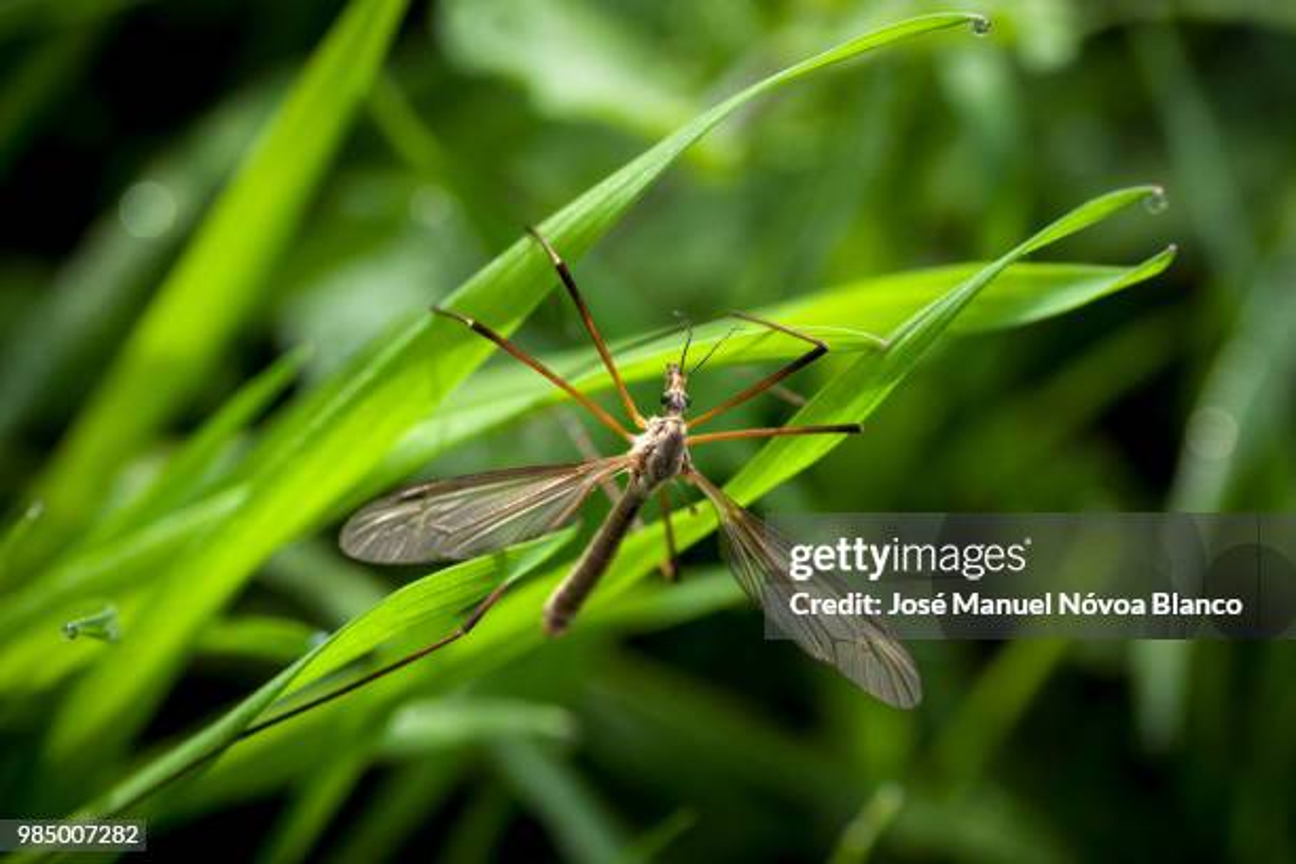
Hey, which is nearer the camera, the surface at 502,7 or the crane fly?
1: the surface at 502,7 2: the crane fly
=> 2
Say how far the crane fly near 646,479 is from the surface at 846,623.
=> 1.9 centimeters
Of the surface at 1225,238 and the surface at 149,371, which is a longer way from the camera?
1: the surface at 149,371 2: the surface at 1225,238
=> 2
